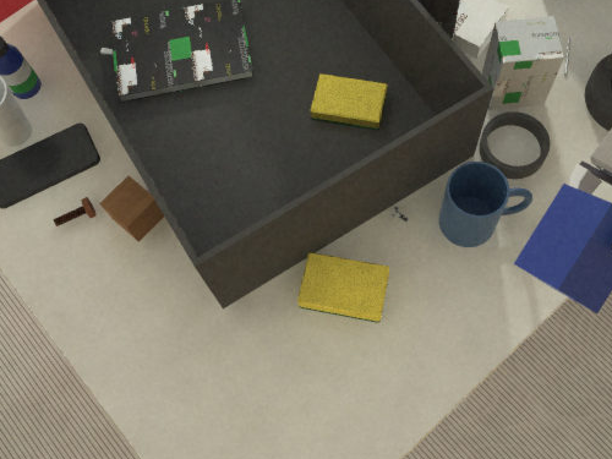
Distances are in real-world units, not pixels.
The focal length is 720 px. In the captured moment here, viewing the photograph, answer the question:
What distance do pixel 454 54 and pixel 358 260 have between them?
0.943ft

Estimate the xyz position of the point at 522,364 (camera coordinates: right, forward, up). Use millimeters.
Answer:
(486, 1622, -303)

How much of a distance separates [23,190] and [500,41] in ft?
2.220

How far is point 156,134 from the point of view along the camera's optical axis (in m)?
1.040

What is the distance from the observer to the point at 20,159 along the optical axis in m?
1.035

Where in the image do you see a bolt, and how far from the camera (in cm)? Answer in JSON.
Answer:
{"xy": [77, 212], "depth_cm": 98.5}

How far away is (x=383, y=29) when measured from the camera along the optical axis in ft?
3.338

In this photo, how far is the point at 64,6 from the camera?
44.81 inches

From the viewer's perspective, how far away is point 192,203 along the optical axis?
3.262 ft

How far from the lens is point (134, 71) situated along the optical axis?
1.057m

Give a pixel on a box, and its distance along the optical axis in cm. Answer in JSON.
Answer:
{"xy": [476, 21], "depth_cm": 104.0}

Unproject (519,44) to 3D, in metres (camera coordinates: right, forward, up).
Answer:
(0.274, 0.917, 0.237)

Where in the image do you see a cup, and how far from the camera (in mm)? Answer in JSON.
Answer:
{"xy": [1, 118], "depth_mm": 978}

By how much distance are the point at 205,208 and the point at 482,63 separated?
454mm

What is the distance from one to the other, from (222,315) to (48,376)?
0.933 metres

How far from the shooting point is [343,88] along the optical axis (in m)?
1.015

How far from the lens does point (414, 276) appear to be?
36.82 inches
